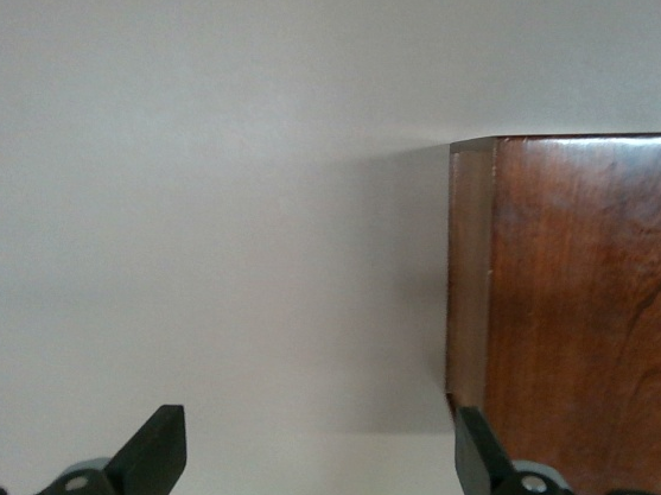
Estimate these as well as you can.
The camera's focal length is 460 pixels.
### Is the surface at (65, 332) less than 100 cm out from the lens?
Yes

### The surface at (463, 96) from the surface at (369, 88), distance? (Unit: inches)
About 4.6 in

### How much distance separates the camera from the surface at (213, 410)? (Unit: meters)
About 0.676 m

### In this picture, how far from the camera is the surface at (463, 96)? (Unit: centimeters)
About 56.6 cm

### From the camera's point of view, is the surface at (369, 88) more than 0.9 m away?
No

